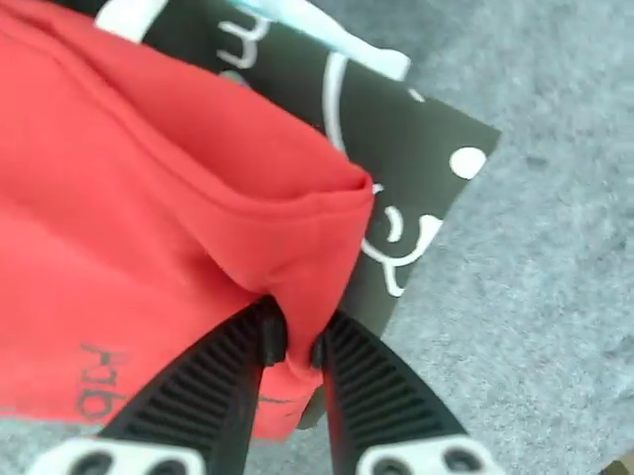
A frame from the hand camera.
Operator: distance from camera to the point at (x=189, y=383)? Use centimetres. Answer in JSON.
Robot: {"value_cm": 9.3}
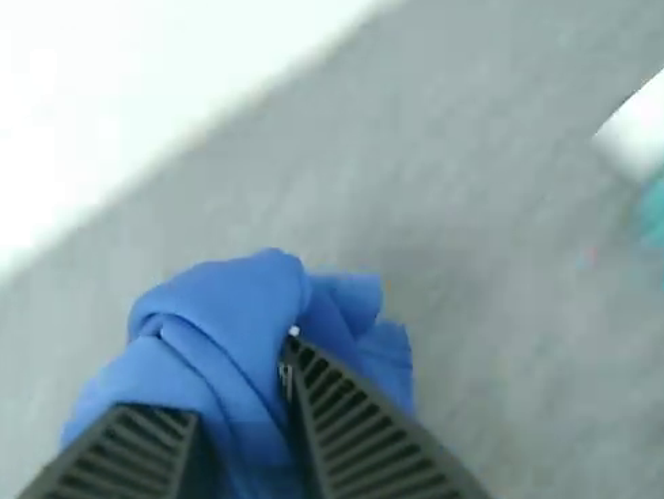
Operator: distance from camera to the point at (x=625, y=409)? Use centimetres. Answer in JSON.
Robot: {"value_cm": 30.5}
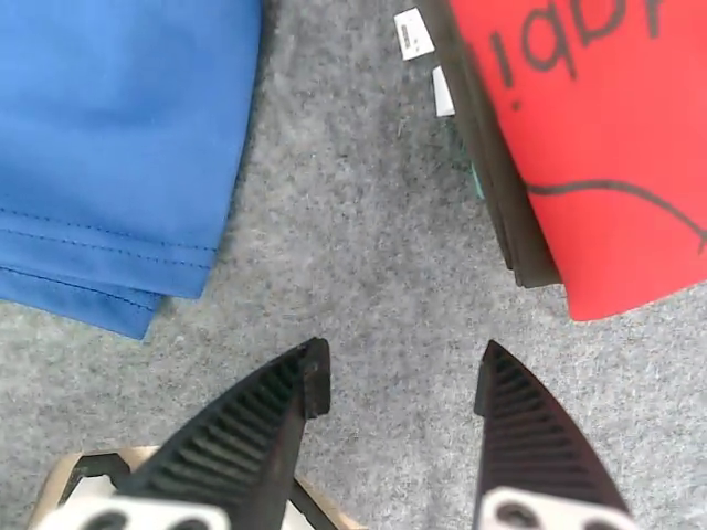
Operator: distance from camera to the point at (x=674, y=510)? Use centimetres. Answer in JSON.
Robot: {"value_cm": 21.8}
